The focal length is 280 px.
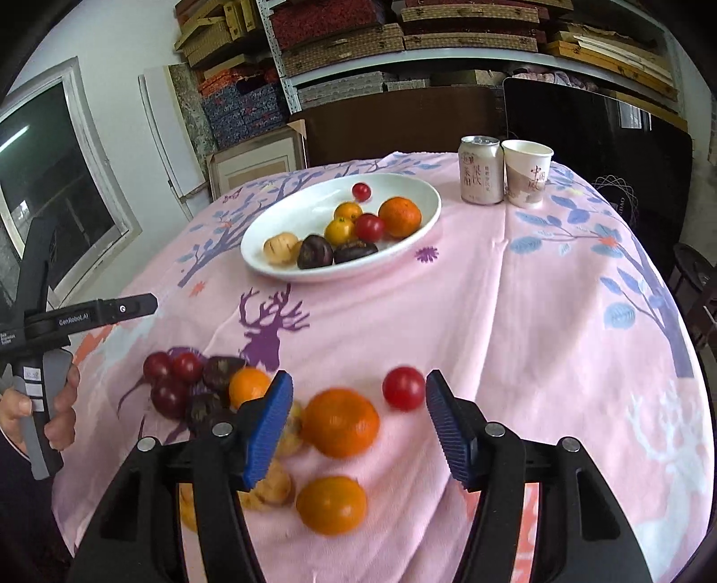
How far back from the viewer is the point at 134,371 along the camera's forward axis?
0.254 metres

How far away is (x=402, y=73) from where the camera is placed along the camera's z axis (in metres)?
0.933

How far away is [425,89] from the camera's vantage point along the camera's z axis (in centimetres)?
80.4

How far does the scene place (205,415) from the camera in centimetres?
17.5

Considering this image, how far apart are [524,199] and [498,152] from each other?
72 mm

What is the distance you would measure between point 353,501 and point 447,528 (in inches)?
2.23

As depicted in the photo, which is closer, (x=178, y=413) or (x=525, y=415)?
(x=525, y=415)

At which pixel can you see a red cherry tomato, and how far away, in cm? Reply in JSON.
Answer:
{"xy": [403, 388], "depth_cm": 16.0}

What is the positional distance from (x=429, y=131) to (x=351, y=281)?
97.1cm

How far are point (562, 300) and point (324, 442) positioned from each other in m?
0.216

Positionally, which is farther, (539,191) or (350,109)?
(350,109)

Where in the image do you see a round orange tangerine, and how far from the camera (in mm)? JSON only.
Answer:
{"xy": [340, 421], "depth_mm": 142}

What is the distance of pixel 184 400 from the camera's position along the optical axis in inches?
7.71

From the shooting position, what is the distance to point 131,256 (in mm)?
998

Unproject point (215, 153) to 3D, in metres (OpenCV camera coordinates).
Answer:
(-0.805, -0.846, 1.213)

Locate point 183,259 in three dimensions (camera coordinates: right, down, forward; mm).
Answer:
(-325, -85, 426)

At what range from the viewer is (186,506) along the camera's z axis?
11.2 cm

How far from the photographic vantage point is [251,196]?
1.870 ft

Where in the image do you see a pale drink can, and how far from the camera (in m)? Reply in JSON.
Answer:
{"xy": [481, 170], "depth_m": 0.302}

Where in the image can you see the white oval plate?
[429, 217]

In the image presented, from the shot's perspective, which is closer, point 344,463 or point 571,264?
point 344,463
